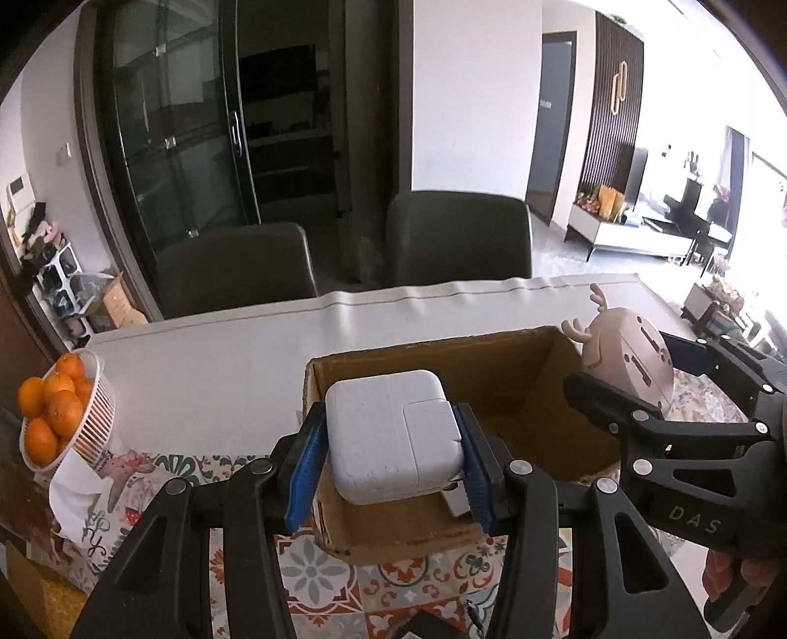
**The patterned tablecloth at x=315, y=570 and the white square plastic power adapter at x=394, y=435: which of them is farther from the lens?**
the patterned tablecloth

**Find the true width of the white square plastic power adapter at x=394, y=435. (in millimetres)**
about 44 millimetres

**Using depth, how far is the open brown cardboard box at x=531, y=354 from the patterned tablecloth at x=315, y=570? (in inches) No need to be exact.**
about 12 inches

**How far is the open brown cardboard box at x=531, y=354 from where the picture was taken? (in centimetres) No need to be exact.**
about 28 centimetres

